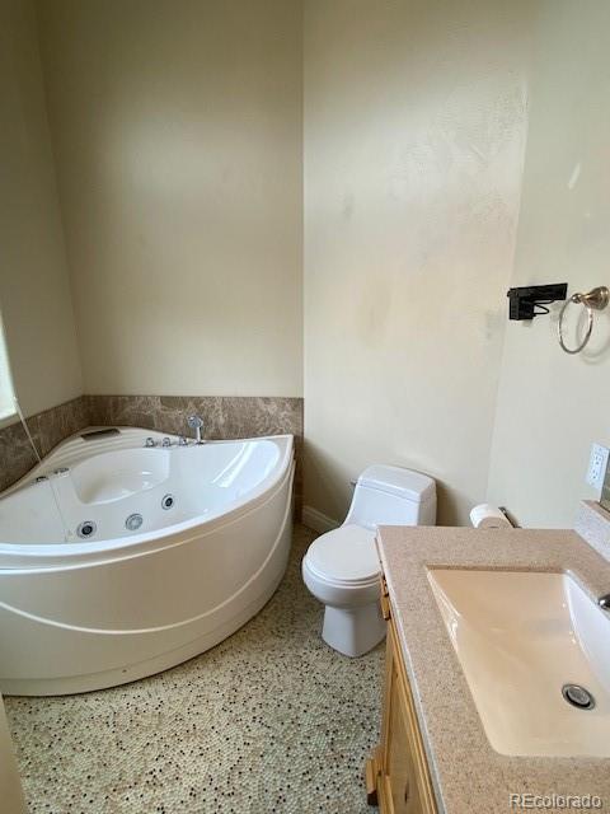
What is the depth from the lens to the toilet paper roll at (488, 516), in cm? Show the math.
Edges: (469, 520), (509, 519)
Actual size across the view ≈ 13.9 cm
Size in the image = √((509 - 469)² + (520 - 519)²) = 40 px
Focal length ≈ 390 px
Depth = focal length · actual size / size in the image = 390 · 13.9 / 40 = 135.5 cm
